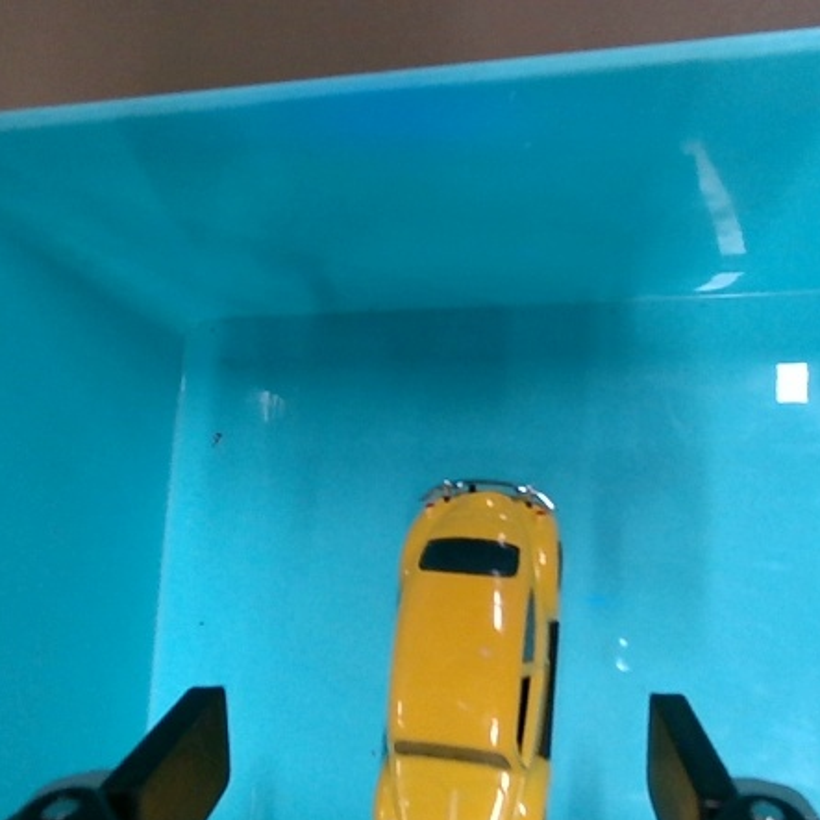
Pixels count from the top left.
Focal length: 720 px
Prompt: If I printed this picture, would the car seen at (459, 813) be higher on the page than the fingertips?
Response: No

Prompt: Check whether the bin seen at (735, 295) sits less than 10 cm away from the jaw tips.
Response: No

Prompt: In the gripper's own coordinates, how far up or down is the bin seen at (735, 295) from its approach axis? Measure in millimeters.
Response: Up 100 mm

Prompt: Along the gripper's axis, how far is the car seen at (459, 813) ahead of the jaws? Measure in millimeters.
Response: Approximately 12 mm

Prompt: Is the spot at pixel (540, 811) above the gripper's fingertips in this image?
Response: No

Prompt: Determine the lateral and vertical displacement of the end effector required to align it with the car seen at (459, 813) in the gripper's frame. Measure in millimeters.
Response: Right 3 mm, then down 34 mm

